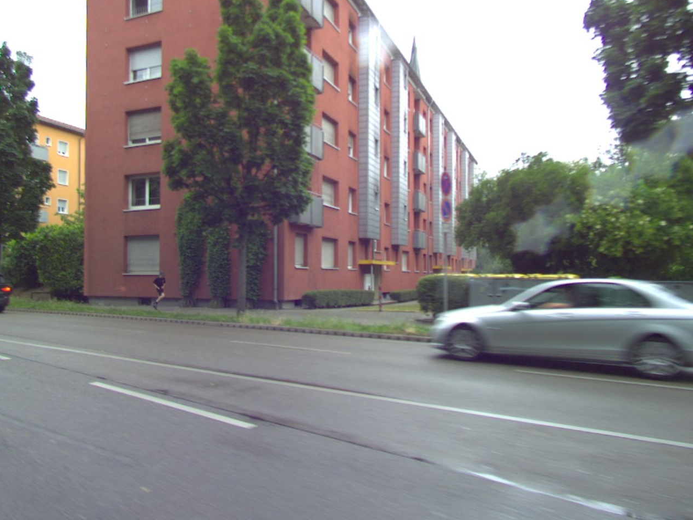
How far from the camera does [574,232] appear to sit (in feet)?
69.3

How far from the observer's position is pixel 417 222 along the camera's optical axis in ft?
137

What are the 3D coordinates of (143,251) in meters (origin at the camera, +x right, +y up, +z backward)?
(-8.83, 0.37, -23.19)

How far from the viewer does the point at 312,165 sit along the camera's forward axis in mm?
18435

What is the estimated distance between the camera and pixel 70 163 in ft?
170

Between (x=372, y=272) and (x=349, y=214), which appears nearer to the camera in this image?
(x=349, y=214)

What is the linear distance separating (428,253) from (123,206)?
87.3 ft

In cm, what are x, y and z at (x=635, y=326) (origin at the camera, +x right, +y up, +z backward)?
(407, -91, -817)

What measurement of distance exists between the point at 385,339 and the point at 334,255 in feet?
42.6

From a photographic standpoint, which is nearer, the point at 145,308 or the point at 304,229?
the point at 145,308

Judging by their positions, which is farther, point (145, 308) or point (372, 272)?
point (372, 272)

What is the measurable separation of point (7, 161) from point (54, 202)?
1196 inches

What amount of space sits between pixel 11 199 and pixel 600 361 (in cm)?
2404

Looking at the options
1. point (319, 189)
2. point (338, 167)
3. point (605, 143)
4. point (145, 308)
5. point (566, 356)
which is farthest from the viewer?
point (605, 143)

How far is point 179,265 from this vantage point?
22.1 m

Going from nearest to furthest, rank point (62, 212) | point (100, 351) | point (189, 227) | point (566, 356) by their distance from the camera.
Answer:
1. point (566, 356)
2. point (100, 351)
3. point (189, 227)
4. point (62, 212)

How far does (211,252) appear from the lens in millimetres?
21406

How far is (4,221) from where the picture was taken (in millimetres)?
23885

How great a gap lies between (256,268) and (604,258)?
1292 centimetres

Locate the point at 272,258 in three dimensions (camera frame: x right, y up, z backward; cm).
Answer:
(-284, 5, -2072)

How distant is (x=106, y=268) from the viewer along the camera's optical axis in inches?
928

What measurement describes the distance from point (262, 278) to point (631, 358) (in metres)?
14.6

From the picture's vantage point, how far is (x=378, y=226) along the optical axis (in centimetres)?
3009
